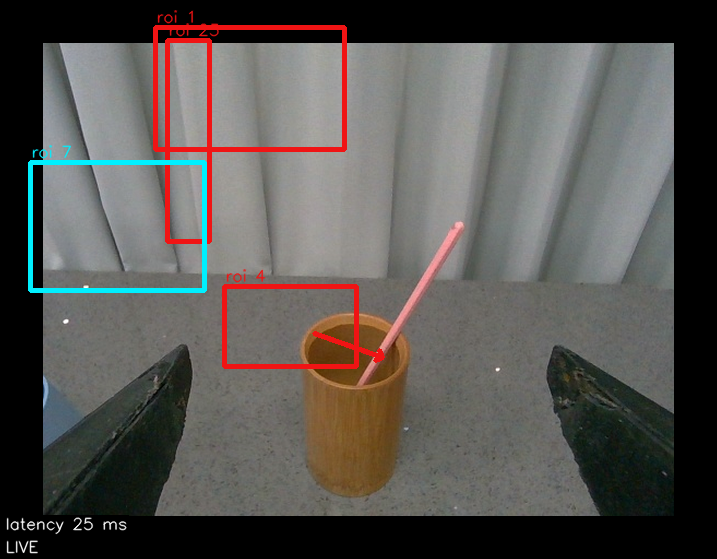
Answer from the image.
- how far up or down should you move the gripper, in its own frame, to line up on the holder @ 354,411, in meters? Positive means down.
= +0.172
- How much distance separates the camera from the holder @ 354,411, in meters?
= 0.300
